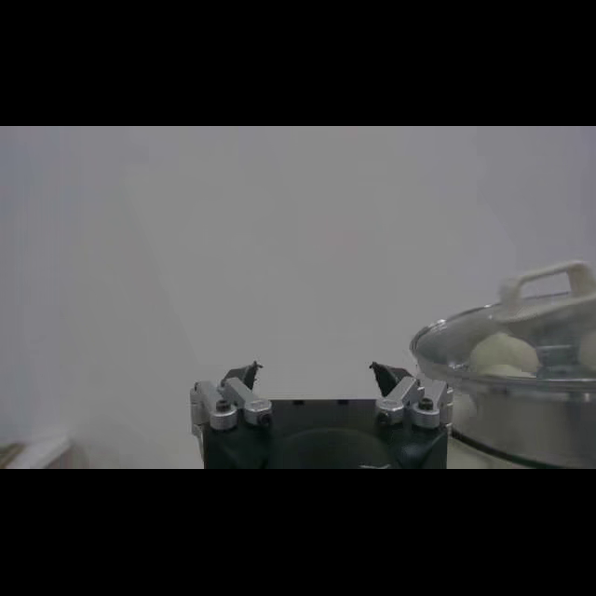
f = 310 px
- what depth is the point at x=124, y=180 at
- approximately 50.2 centimeters
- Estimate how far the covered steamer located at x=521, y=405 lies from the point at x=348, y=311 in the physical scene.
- approximately 36.2 centimeters
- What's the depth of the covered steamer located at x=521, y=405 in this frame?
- approximately 22.6 centimeters
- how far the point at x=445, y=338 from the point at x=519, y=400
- approximately 18.9 centimeters
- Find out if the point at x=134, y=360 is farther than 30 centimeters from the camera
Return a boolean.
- true
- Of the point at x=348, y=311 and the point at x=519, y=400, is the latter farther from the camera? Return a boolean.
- false
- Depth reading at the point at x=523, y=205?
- approximately 59.2 centimeters
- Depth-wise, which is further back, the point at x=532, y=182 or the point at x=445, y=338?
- the point at x=532, y=182
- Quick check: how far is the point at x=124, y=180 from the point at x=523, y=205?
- approximately 73.3 centimeters
